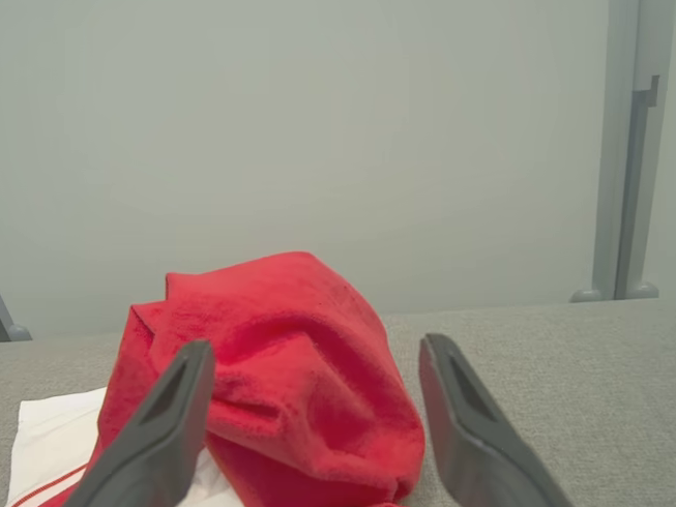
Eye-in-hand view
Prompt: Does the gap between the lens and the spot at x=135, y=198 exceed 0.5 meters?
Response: yes

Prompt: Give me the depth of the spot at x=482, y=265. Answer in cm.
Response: 69.6

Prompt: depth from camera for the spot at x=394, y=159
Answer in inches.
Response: 26.6

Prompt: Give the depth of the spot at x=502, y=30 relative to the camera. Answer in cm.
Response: 62.4

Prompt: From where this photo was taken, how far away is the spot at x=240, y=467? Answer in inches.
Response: 7.2

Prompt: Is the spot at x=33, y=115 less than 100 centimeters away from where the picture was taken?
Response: yes

